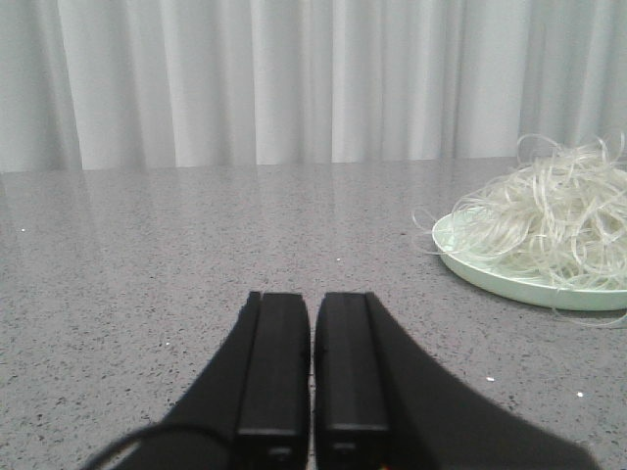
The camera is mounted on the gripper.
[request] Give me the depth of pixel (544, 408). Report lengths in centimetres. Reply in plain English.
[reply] Looking through the camera, pixel (544, 408) is about 23.9 centimetres away.
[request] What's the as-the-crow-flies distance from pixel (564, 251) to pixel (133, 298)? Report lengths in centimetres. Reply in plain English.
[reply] The Euclidean distance from pixel (564, 251) to pixel (133, 298) measures 31.7 centimetres.
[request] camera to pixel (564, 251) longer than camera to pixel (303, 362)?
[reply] yep
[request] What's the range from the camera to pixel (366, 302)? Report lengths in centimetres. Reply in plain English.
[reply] Pixel (366, 302) has a depth from the camera of 11.2 centimetres.
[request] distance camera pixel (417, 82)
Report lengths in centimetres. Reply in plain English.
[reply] From the viewpoint of this photo, pixel (417, 82) is 76.3 centimetres away.
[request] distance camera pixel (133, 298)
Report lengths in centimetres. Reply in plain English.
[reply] The camera sees pixel (133, 298) at a depth of 36.5 centimetres.
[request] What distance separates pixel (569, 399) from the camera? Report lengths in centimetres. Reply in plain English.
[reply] The camera sees pixel (569, 399) at a depth of 24.5 centimetres.
